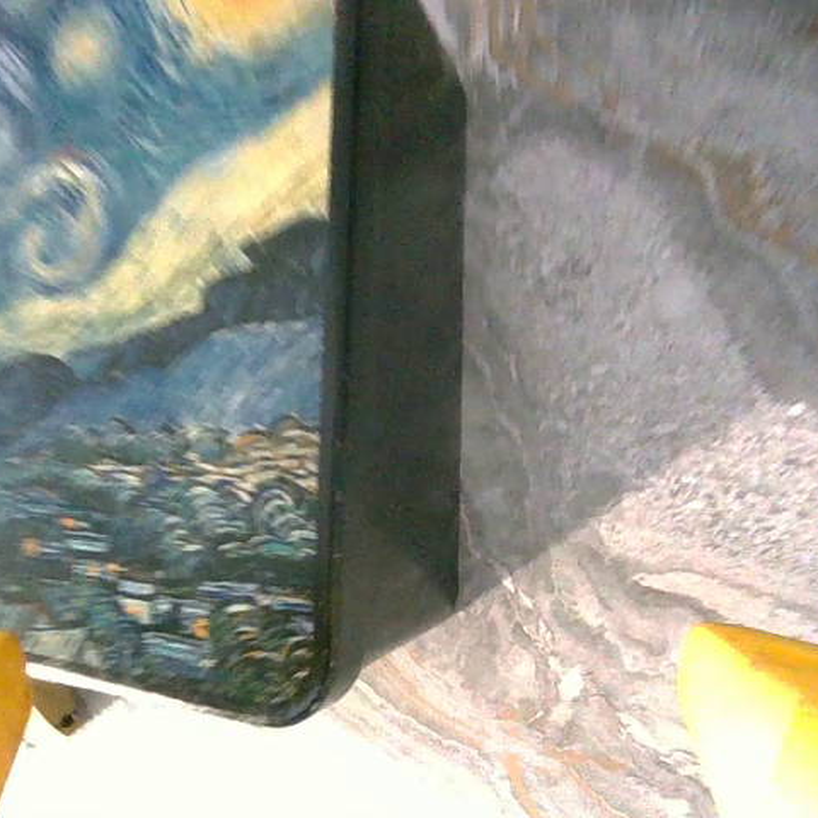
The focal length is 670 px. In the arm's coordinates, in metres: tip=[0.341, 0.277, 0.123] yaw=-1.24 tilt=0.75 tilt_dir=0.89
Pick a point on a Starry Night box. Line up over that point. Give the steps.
Starry Night box: pixel (132, 263)
Where the gripper would land: (521, 592)
Gap right in the picture: about -0.058 m
Gap up in the picture: about 0.076 m
Picture right, in the arm's axes = (cos(yaw), sin(yaw)) = (cos(-1.24), sin(-1.24)) = (0.325, -0.946)
Picture up, in the arm's axes = (-sin(yaw), cos(yaw)) = (0.946, 0.325)
Move = gap right * picture right + gap up * picture up = -0.058 * (0.325, -0.946) + 0.076 * (0.946, 0.325) = (0.053, 0.080) m
Target = tip + move = (0.341, 0.277) + (0.053, 0.080) = (0.394, 0.357) m
Length of the move = sqrt(0.053^2 + 0.080^2) = 0.096 m
Lined up before the move (within 0.02 m)? 0.096 >= 0.02, so no
